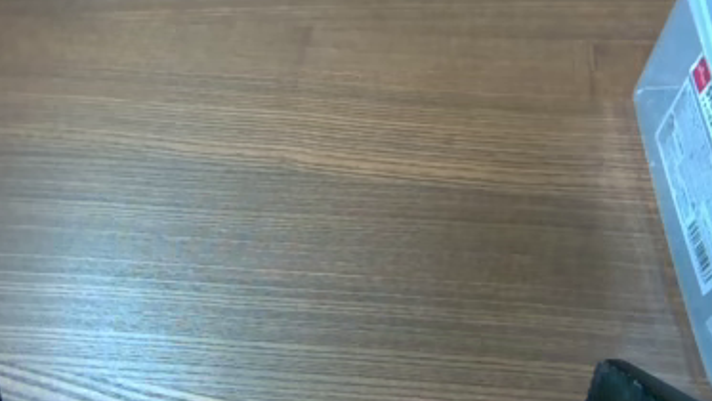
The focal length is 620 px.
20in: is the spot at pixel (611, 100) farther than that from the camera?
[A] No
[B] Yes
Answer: A
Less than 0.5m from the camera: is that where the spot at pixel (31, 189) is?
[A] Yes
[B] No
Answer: A
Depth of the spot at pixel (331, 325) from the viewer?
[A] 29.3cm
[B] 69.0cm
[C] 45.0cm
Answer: A
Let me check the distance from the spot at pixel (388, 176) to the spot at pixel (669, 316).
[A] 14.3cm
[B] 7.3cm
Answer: A
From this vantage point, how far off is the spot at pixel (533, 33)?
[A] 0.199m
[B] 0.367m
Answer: B
